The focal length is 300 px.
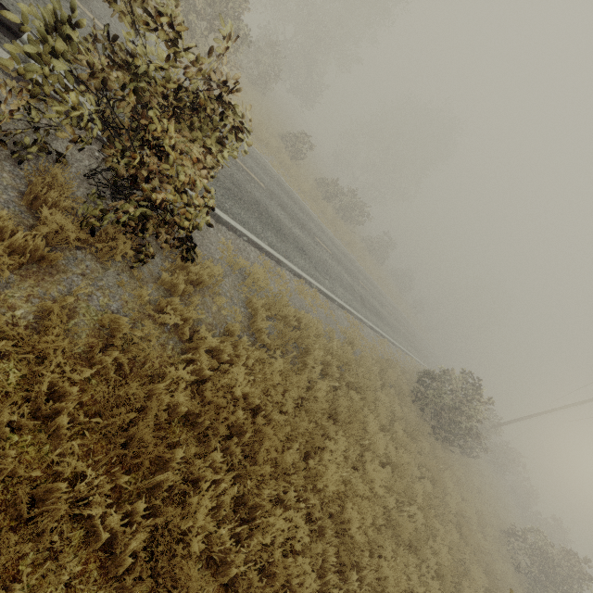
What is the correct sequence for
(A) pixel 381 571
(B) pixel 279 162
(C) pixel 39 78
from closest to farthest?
1. (C) pixel 39 78
2. (A) pixel 381 571
3. (B) pixel 279 162

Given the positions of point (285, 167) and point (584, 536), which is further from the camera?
point (584, 536)

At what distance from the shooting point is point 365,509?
219 inches

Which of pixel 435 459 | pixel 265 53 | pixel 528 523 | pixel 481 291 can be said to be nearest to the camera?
pixel 435 459

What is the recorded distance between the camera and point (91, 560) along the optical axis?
2619 mm

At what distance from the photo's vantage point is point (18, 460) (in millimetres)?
2549

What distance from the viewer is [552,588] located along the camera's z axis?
1445cm

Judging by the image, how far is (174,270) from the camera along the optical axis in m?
5.14

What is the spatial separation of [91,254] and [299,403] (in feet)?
15.5

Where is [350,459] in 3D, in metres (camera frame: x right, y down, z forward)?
(1.27, 3.81, 6.94)

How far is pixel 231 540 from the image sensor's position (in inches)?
137

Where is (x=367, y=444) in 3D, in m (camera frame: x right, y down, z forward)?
(1.85, 3.86, 7.75)

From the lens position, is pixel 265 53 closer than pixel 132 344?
No

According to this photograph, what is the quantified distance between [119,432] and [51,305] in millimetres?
1503

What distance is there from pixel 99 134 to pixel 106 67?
8.81 feet

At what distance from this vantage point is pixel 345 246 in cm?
2297

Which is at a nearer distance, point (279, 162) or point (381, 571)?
point (381, 571)

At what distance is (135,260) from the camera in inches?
174

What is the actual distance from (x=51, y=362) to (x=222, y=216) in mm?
5302

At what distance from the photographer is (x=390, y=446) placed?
9016 millimetres

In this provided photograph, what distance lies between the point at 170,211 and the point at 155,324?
1.65m

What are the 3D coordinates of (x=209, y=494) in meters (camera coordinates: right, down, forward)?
(-0.96, 2.19, 3.29)
